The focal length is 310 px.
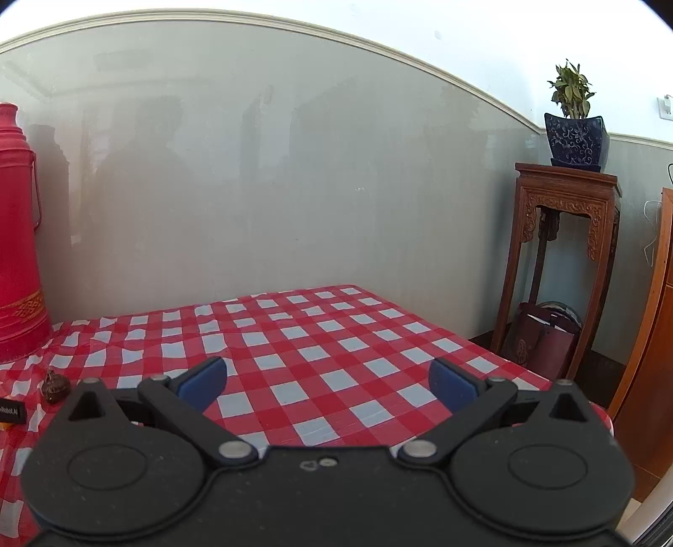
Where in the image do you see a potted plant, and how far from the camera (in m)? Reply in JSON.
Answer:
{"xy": [574, 126], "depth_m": 0.574}

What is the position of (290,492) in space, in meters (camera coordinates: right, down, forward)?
(-0.007, 0.036, 0.046)

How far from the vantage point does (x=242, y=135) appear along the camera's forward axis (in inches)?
19.09

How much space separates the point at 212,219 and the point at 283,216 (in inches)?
5.18

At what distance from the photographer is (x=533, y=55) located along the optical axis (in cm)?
87.7

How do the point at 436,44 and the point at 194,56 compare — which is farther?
the point at 436,44

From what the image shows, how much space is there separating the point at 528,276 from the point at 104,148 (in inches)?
51.28

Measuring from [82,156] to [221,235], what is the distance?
0.294 m

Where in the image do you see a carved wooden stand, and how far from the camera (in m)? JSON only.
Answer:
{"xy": [566, 179], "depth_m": 0.601}

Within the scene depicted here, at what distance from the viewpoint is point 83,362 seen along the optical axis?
0.956 ft

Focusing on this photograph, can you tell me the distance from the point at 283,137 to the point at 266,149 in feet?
0.128

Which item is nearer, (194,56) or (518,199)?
(194,56)

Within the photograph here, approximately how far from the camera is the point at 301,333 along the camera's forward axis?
424 millimetres

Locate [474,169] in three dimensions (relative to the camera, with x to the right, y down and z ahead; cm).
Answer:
(41.6, -33.4, 78.7)

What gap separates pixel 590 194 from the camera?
553mm

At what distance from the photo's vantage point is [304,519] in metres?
0.040

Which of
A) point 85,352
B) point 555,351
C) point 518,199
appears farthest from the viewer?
point 518,199

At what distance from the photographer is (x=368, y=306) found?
20.69 inches

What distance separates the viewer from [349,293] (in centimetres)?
58.9
